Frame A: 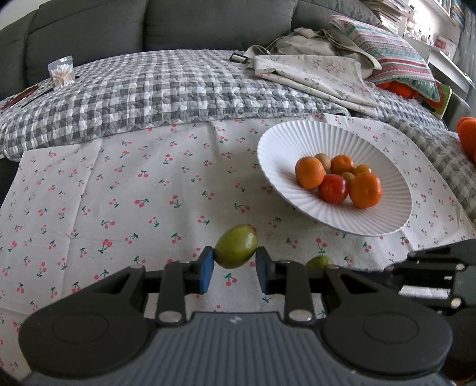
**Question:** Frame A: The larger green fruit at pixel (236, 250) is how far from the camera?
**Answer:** That's 14.0 centimetres.

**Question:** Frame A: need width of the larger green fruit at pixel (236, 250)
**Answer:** I'd say 3.4 centimetres.

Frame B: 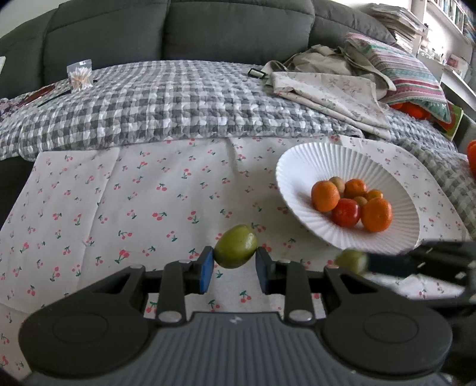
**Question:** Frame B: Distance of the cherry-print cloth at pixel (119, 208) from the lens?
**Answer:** About 25.2 centimetres from the camera.

